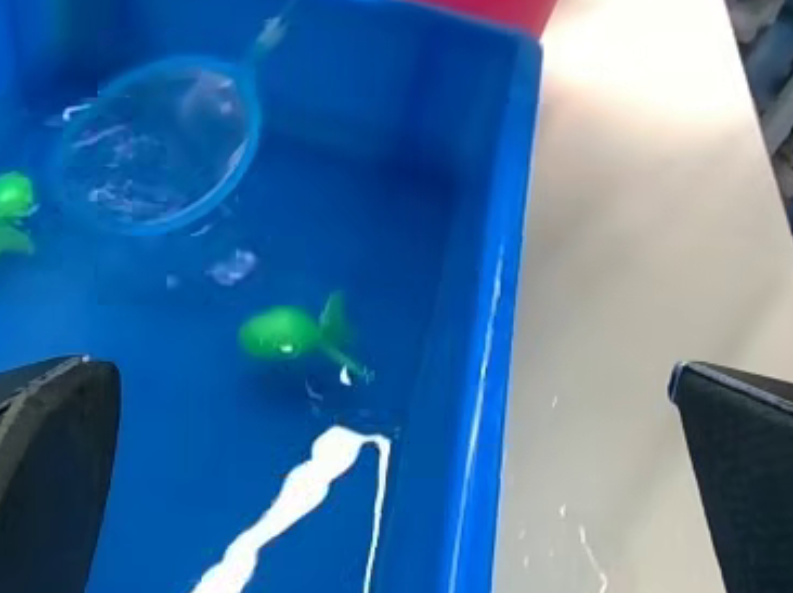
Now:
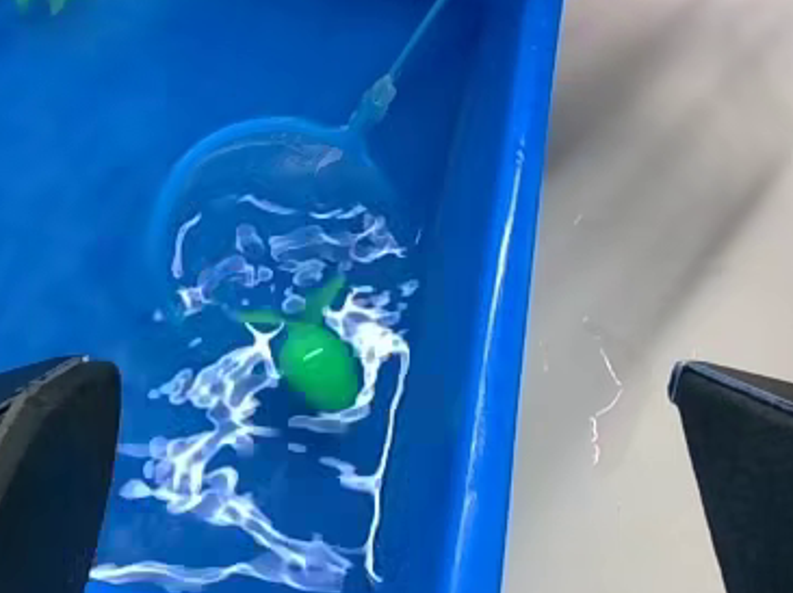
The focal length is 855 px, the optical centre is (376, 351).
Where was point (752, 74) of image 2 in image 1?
[720, 238]
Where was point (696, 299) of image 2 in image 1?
[676, 477]
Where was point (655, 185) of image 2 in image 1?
[629, 357]
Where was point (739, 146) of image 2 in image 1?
[711, 311]
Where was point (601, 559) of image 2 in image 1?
out of view
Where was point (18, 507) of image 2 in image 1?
on the gripper
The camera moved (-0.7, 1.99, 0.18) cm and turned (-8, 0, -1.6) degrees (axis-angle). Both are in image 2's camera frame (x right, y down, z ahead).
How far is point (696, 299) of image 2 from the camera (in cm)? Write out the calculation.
In image 1: (676, 477)
Lens distortion: small
Corrected for the turn = (676, 477) rotated by (8, 0, 1.6) degrees = (671, 365)
Parallax in y = 365 - 299 = 66 px
Pixels from centre = 365 - 351 = 14 px
Depth = (focal length * move down - pixels from centre * move ahead) / parallax = (855 * 1.99 - 14 * 0.18) / 66 = (1701.45 - 2.52) / 66 = 1698.93 / 66 = 25.7 cm
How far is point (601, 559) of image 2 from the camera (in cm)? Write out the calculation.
In image 1: out of view, so can't triangulate
Estimated depth ~ 18.7 cm
